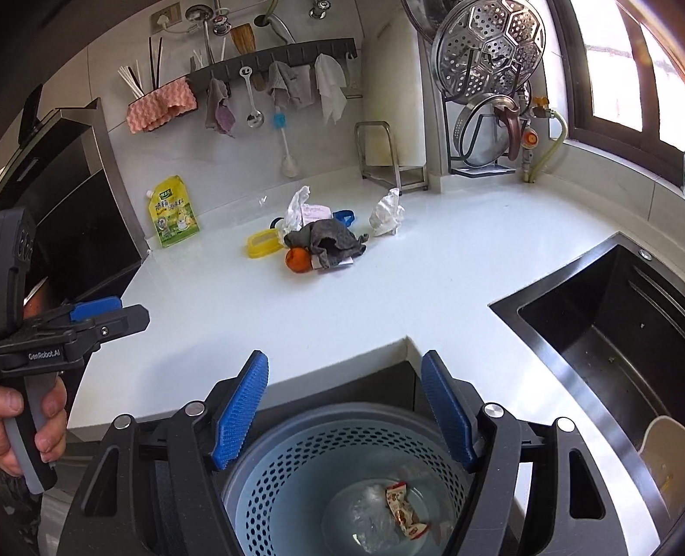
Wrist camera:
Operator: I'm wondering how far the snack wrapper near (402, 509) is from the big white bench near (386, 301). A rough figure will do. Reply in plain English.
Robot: Somewhere around 35 cm.
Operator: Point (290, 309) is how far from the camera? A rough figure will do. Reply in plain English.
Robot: Point (290, 309) sits about 31 cm away.
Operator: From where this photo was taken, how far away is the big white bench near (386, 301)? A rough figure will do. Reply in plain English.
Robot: Maybe 29 cm.
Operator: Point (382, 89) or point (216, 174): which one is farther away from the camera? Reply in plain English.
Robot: Point (216, 174) sits farther back.
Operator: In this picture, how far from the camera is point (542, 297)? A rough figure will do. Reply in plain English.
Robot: Depth: 24 cm.
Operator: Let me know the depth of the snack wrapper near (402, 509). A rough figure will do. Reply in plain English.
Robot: It's about 30 cm away.
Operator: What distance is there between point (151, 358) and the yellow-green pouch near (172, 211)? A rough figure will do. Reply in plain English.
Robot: Roughly 50 cm in a straight line.
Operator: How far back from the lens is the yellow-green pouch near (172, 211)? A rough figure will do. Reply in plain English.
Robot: 61 cm, roughly.
